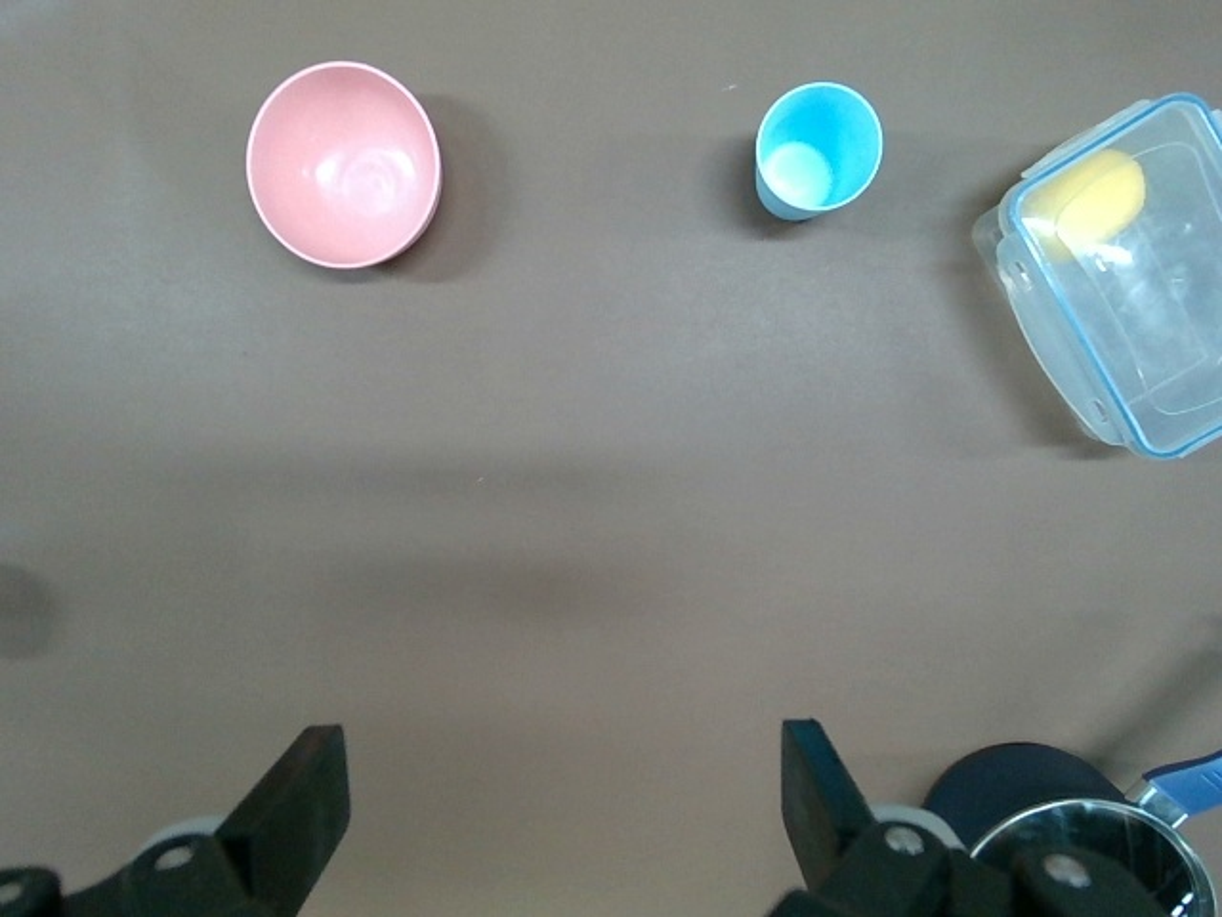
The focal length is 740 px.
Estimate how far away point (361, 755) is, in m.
0.61
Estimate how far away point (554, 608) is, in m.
0.58
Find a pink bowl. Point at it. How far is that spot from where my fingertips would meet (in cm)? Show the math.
Where the fingertips would meet: at (567, 730), depth ≈ 16.4 cm
Pink bowl: at (340, 151), depth ≈ 53.2 cm
Forward = object depth - fingertip depth = 53.2 - 16.4 = 36.8 cm
Right of the fingertips ≈ -18.8 cm
Down from the fingertips ≈ -28.4 cm
Straight-line distance = √(forward² + right² + down²) = √(36.8² + (-18.8)² + (-28.4)²) = 50.1 cm
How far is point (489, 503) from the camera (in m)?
0.57
